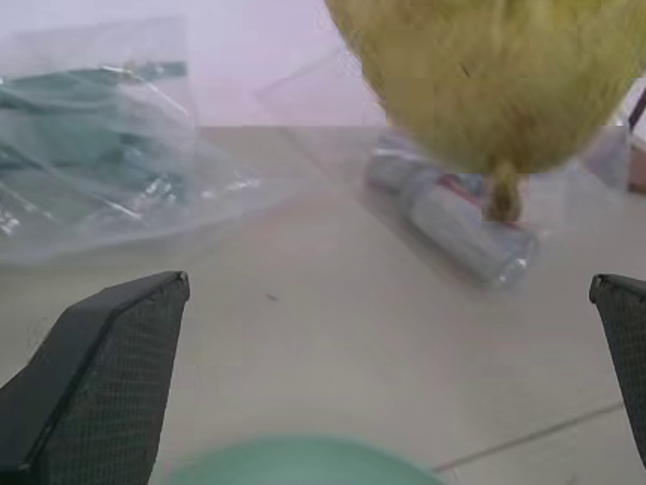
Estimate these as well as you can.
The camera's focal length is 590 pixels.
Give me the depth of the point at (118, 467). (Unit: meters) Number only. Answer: 0.072
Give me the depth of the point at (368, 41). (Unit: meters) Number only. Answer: 0.112
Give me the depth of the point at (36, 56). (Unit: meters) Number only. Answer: 0.484
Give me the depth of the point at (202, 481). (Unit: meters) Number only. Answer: 0.272
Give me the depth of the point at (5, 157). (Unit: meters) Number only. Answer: 0.379
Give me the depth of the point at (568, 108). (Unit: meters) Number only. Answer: 0.096
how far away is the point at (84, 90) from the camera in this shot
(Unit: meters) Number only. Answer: 0.436
